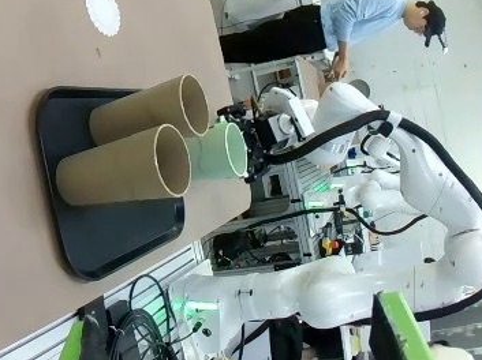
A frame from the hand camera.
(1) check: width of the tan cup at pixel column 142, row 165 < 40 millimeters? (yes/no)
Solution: No.
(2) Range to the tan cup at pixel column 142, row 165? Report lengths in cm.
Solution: 54.9 centimeters.
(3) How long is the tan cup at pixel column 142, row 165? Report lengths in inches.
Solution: 6.7 inches.
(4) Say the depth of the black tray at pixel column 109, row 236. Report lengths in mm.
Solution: 698 millimeters.
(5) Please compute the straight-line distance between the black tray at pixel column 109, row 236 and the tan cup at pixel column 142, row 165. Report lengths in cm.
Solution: 19.3 centimeters.
